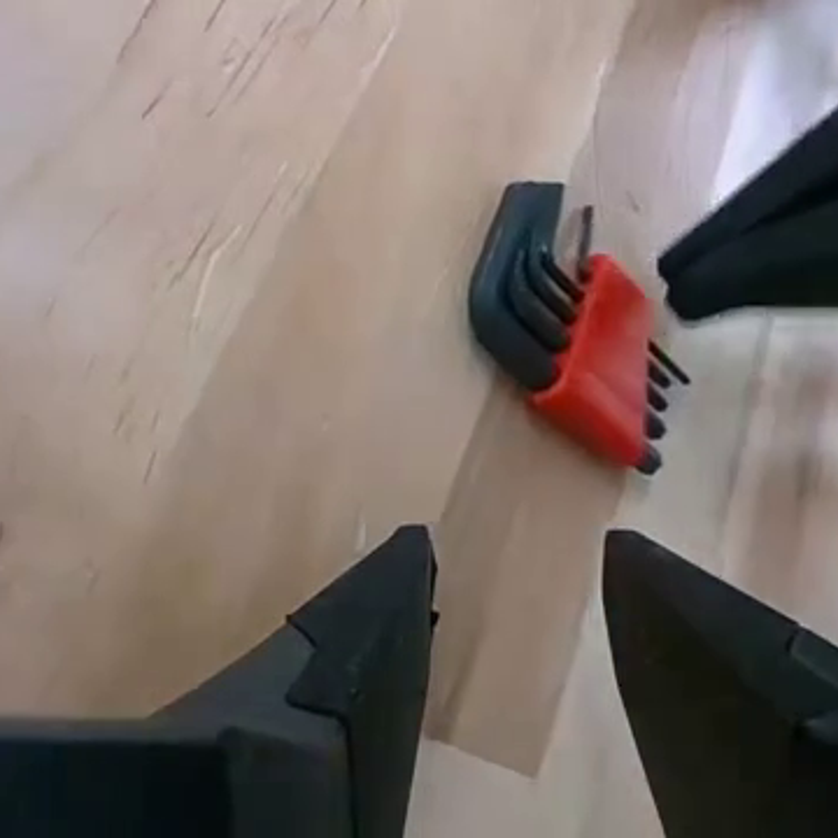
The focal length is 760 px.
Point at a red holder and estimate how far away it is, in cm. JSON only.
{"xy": [576, 334], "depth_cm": 14.3}
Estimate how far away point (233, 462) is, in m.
0.105
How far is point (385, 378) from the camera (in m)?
0.123
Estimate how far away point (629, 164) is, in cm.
16.8
